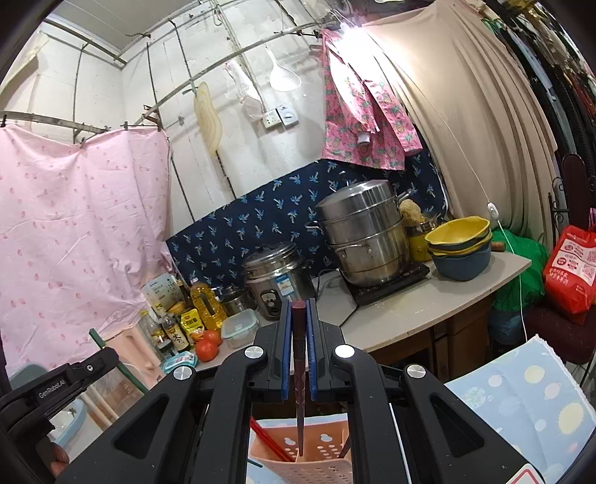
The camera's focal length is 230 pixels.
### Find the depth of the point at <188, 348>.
Somewhere near 89.4 centimetres.

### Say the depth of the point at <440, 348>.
68.0 centimetres from the camera.

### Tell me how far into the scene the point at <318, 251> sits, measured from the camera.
It's roughly 114.6 centimetres from the lens.

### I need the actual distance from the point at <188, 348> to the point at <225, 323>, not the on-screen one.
roughly 24.9 centimetres

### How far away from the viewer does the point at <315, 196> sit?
Roughly 105.4 centimetres.

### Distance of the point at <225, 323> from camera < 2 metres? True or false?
true

